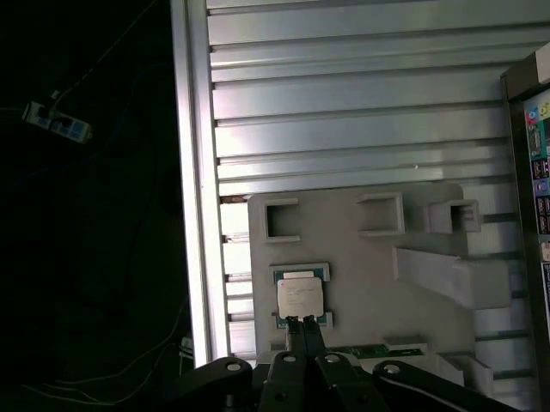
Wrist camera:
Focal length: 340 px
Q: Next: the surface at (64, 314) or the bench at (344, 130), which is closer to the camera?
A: The bench at (344, 130).
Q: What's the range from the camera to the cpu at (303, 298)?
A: About 0.322m.
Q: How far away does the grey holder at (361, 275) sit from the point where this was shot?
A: About 0.338m.
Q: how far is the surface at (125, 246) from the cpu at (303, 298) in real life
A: About 0.998m.
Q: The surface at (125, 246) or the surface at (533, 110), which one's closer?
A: The surface at (533, 110).
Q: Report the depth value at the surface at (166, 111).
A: About 1.175m.
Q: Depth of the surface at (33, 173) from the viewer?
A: About 1.165m.
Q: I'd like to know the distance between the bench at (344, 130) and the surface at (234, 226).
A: About 0.150m.
